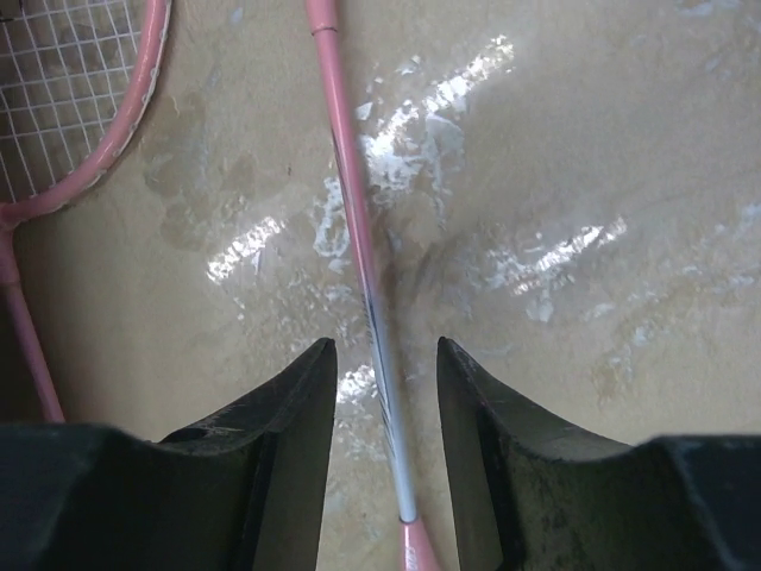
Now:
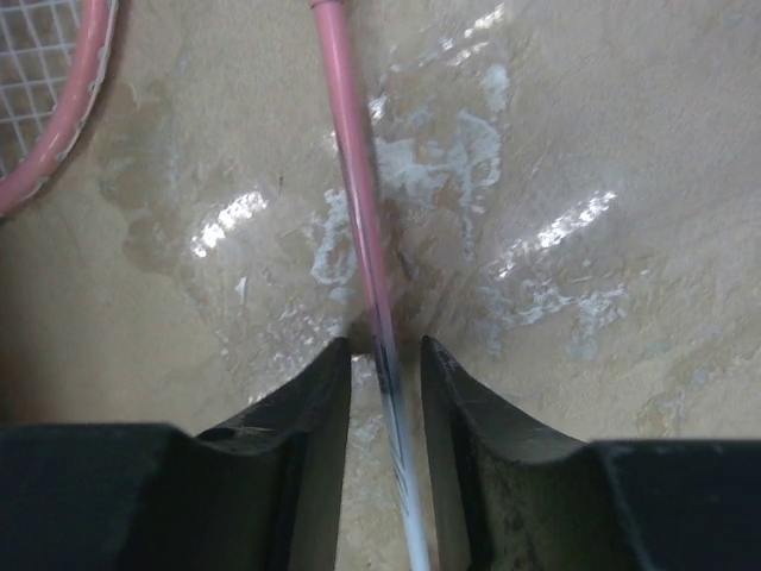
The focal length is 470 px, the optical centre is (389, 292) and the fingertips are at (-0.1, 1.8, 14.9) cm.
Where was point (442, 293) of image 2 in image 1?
[421, 262]
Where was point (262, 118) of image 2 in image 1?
[274, 121]
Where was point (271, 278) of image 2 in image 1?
[281, 253]
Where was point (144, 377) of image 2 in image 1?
[174, 340]
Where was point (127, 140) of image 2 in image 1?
[168, 141]
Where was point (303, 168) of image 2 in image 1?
[307, 160]
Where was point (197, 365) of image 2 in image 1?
[218, 329]
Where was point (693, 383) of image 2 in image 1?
[637, 340]
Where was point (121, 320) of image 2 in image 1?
[157, 290]
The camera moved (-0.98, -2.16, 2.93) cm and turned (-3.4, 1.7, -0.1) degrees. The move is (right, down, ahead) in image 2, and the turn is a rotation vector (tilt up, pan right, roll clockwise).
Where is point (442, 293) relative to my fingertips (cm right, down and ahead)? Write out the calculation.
Same point in image 1: (421, 262)
Lens distortion: small
With the camera's turn undone = (421, 262) rotated by (3.4, -1.7, 0.1) degrees = (407, 234)
Disparity in y = 234 - 293 = -59 px
Pixels from centre = 234 - 292 = -58 px
Depth = (focal length · move down - pixels from centre · move ahead) / disparity = (470 · (-2.16) - (-58) · 2.93) / (-59) = (-1015.2 - (-169.94)) / (-59) = -845.26 / (-59) = 14.3 cm
Right of the camera = (x - centre x) · depth / focal length = (442 - 389) · 14.3 / 470 = 1.6 cm
Down from the camera = (y - centre y) · depth / focal length = (293 - 292) · 14.3 / 470 = 0.0 cm
Offset = (right, down, depth) - fingertips = (1.6, 0.0, 14.3) - (-0.1, 1.8, 14.9) = (1.7, -1.8, -0.6) cm
Is that point where the fingertips would close? maybe
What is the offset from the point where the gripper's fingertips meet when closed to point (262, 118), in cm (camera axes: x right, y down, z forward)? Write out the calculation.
Same point in image 1: (274, 121)
Lens distortion: small
With the camera's turn undone = (274, 121) rotated by (3.4, -1.7, 0.1) degrees = (256, 87)
Disparity in y = 87 - 118 = -31 px
Pixels from centre = 87 - 292 = -205 px
Depth = (focal length · move down - pixels from centre · move ahead) / disparity = (470 · (-2.16) - (-205) · 2.93) / (-31) = (-1015.2 - (-600.65)) / (-31) = -414.55 / (-31) = 13.4 cm
Right of the camera = (x - centre x) · depth / focal length = (262 - 389) · 13.4 / 470 = -3.6 cm
Down from the camera = (y - centre y) · depth / focal length = (118 - 292) · 13.4 / 470 = -5.0 cm
Offset = (right, down, depth) - fingertips = (-3.6, -5.0, 13.4) - (-0.1, 1.8, 14.9) = (-3.5, -6.8, -1.5) cm
Is that point where the fingertips would close? no
